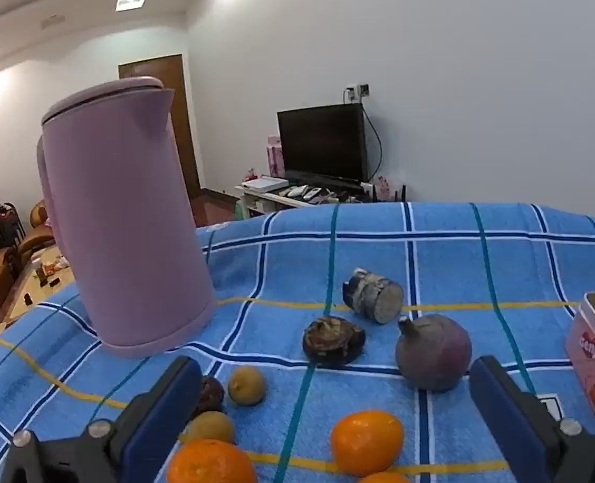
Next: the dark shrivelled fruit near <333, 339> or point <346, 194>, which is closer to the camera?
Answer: the dark shrivelled fruit near <333, 339>
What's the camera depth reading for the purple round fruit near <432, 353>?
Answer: around 17.1 cm
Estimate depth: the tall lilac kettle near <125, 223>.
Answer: around 23.0 cm
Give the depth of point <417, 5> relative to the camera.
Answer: around 120.6 cm
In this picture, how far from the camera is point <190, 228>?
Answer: around 29.2 cm
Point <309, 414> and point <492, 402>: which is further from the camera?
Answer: point <309, 414>
